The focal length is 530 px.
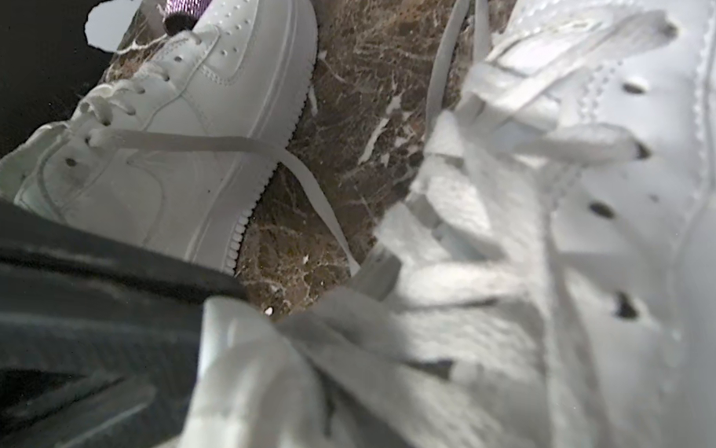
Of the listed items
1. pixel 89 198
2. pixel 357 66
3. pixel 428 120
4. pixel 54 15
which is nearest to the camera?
pixel 89 198

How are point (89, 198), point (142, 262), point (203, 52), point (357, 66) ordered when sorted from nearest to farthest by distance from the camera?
point (142, 262) → point (89, 198) → point (203, 52) → point (357, 66)

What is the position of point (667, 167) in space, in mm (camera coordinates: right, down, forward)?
(50, -9, 85)

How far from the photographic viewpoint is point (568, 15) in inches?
4.31

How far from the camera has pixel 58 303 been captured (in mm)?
78

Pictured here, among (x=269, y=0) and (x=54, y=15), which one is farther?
(x=54, y=15)

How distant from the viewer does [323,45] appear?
323 millimetres

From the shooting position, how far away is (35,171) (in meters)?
0.223

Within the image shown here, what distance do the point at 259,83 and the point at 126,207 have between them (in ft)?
0.320

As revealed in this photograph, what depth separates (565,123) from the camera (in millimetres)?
94

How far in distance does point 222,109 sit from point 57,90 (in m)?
0.416

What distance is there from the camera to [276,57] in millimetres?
297

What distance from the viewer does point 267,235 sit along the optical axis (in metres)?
0.298

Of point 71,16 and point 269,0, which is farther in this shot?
point 71,16

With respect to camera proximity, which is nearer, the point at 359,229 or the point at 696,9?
the point at 696,9

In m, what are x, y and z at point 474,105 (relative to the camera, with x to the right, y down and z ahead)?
(0.024, -0.023, 0.107)

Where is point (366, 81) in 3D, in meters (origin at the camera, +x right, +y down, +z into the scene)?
(0.004, -0.075, 0.289)

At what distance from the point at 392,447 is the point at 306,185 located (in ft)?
0.727

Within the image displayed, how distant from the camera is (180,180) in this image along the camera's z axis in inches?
10.13

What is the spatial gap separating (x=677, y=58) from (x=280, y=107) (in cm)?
23.4

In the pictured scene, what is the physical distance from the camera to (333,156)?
0.284 meters

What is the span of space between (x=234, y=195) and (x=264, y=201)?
0.94 inches
